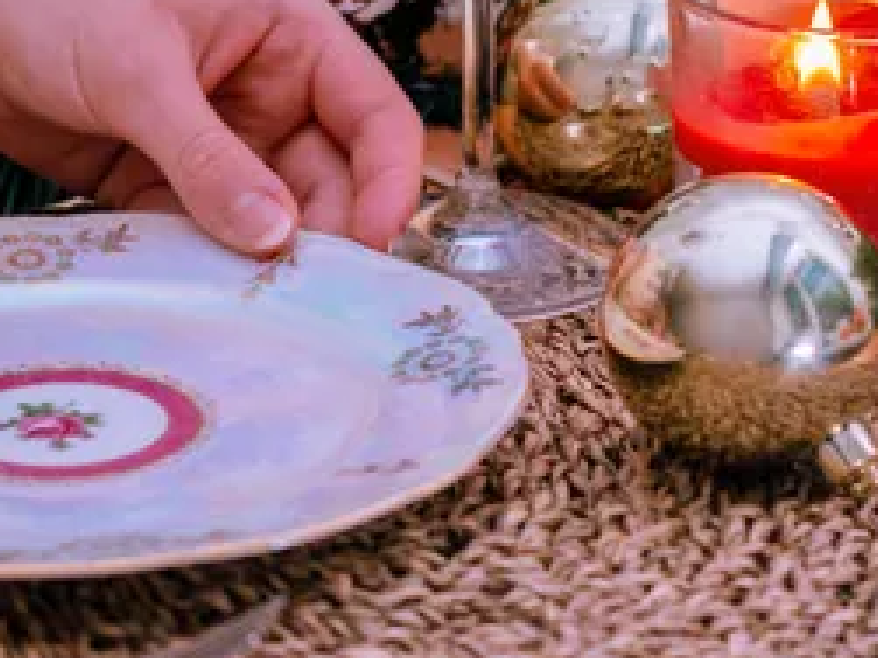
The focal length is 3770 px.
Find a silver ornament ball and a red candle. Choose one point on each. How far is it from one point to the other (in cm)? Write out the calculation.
Silver ornament ball: at (753, 327), depth ≈ 79.4 cm
Red candle: at (865, 134), depth ≈ 87.0 cm
Difference in the image plane ≈ 5.6 cm
Depth difference = 87.0 − 79.4 = 7.6 cm
Distance = √(difference in the image plane² + depth difference²) = √(5.6² + 7.6²) = 9.4 cm
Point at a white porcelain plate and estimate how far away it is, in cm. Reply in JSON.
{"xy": [103, 390], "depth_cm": 83.1}
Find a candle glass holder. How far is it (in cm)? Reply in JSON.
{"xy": [858, 92], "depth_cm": 87.0}
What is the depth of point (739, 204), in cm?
80.2
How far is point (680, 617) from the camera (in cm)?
75.4
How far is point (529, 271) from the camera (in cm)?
94.3
